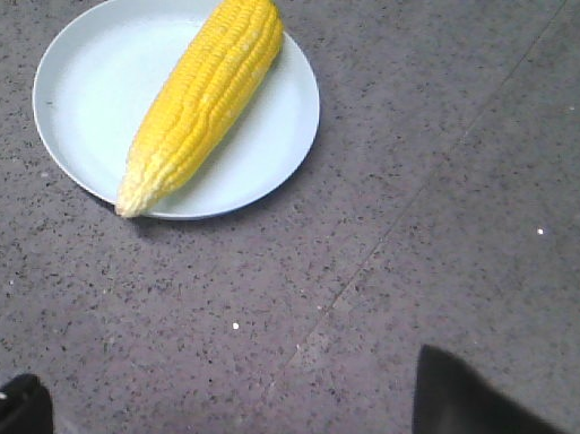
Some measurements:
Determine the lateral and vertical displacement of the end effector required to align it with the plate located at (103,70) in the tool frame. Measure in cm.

Go 9.1 cm to the left and 5.7 cm up.

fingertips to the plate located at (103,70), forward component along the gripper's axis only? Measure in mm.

312 mm.

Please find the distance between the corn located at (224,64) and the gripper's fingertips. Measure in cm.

Looks like 27.5 cm.

